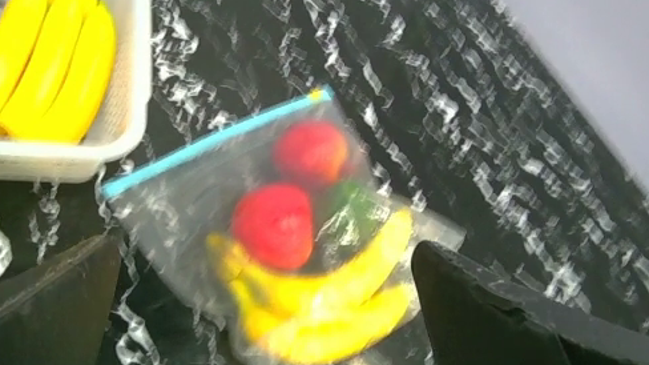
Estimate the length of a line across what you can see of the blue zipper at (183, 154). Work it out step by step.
Real size ≈ 26.7 cm
Edge pixels: (103, 191), (330, 89)
Size in pixels = sqrt((330 - 103)^2 + (191 - 89)^2) = 249 px
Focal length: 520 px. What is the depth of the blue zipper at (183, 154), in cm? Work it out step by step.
Distance from the camera = focal length * real size / size in pixels = 520 * 26.7 / 249 = 55.8 cm
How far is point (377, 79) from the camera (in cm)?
68.0
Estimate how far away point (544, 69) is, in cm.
81.8
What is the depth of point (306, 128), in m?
0.51
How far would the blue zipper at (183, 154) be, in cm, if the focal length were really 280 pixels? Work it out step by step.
Distance from the camera = focal length * real size / size in pixels = 280 * 26.7 / 249 = 30.0 cm
